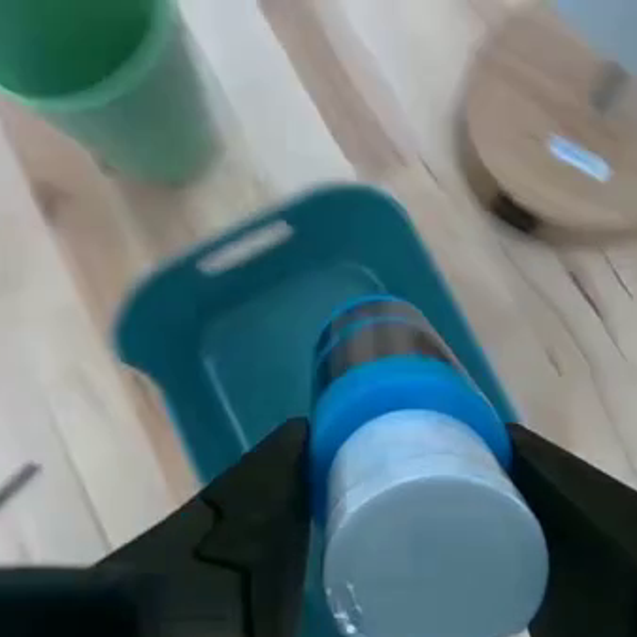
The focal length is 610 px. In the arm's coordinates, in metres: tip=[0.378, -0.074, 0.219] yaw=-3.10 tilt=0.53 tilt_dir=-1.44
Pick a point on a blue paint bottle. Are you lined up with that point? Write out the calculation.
Blue paint bottle: pixel (402, 479)
Spot straight below the gripper: (409, 445)
Offset right in the picture ≈ -0.002 m
Offset up in the picture ≈ -0.004 m
Picture right, in the arm's axes = (cos(yaw), sin(yaw)) = (cos(-3.10), sin(-3.10)) = (-0.999, -0.042)
Picture up, in the arm's axes = (-sin(yaw), cos(yaw)) = (0.042, -0.999)
Move = offset right · picture right + offset up · picture up = -0.002 · (-0.999, -0.042) + (-0.004) · (0.042, -0.999) = (0.002, 0.004) m
Goal = tip + move = (0.378, -0.074) + (0.002, 0.004) = (0.380, -0.070) m
Distance to move = √(0.002² + 0.004²) = 0.004 m
Lined up (within 0.02 m)? 0.004 < 0.02, so yes
